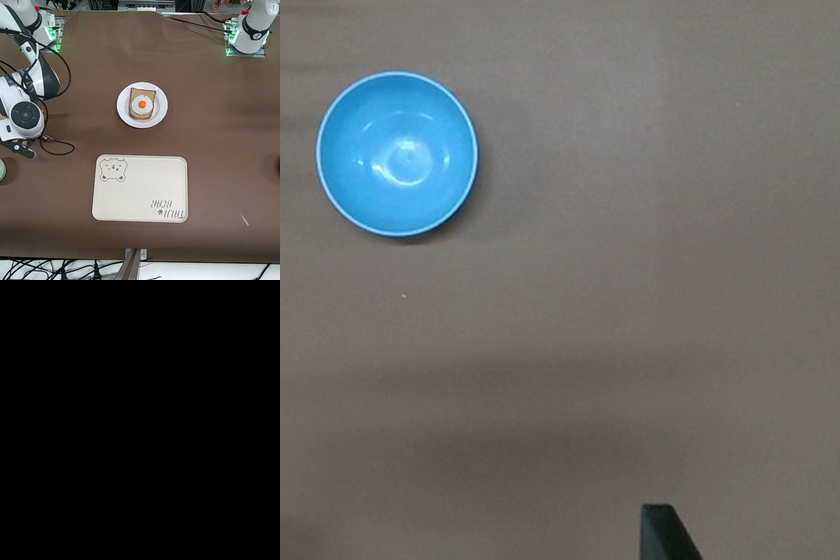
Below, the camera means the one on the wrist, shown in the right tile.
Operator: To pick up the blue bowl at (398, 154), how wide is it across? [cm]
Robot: 13.5
